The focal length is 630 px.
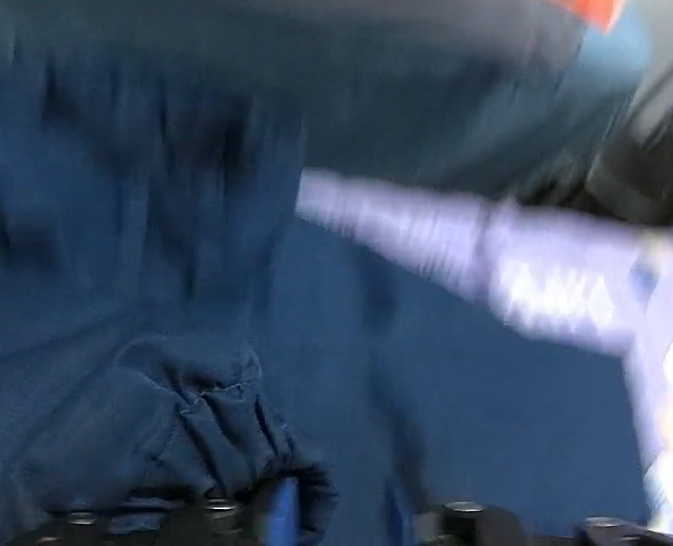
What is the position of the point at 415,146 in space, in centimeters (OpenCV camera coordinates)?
(10.3, -16.6, 81.5)

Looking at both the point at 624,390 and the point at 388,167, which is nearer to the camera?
the point at 624,390

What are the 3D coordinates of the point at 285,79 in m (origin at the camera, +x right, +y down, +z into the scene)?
(-0.063, -0.244, 0.770)

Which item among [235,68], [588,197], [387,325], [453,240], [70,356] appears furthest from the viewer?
[588,197]

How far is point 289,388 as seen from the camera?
0.286 m

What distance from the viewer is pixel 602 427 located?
0.327m

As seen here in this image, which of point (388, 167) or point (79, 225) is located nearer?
point (79, 225)

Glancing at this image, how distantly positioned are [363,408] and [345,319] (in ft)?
0.150

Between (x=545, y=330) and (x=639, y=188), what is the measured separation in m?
0.960

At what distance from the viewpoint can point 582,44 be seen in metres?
0.708

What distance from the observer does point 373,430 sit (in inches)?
11.24

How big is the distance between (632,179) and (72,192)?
1.145m

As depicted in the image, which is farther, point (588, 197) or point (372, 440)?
point (588, 197)

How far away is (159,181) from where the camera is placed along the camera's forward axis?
33.5 cm

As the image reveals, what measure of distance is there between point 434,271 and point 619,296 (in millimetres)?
229

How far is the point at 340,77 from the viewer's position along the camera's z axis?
755 millimetres

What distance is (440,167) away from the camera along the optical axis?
0.837m

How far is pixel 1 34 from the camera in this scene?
2.433 ft

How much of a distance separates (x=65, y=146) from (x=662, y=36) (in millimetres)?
1460

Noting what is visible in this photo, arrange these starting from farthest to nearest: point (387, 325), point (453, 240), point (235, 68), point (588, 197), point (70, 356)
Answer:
point (588, 197)
point (235, 68)
point (453, 240)
point (387, 325)
point (70, 356)

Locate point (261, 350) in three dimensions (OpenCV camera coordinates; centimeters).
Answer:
(-3.5, 3.5, 29.0)

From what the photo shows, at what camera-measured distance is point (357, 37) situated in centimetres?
70.3

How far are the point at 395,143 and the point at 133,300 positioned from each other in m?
0.596
